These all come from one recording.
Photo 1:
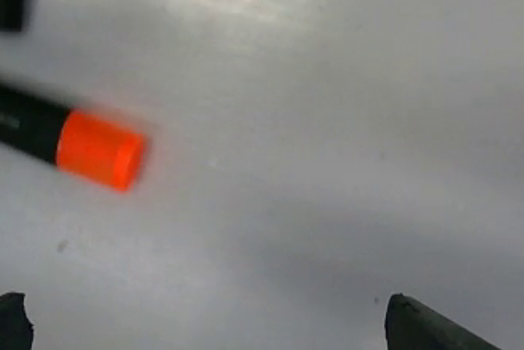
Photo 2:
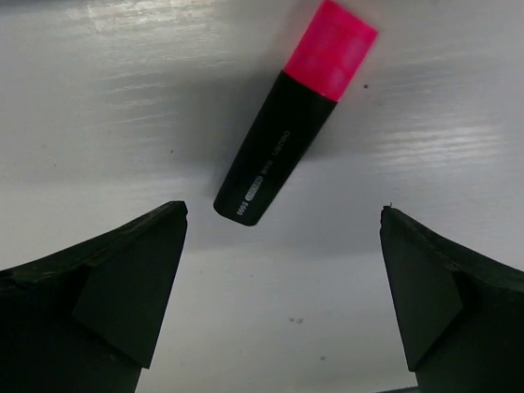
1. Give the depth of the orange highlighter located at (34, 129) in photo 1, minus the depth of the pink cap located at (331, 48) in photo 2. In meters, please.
0.121
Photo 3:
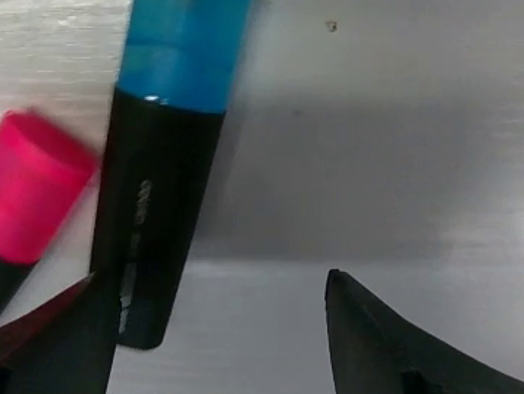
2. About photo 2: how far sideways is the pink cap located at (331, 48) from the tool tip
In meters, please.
right 0.020
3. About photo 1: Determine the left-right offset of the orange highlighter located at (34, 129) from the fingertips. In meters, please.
left 0.078
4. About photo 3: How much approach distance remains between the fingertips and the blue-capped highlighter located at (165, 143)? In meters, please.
0.017
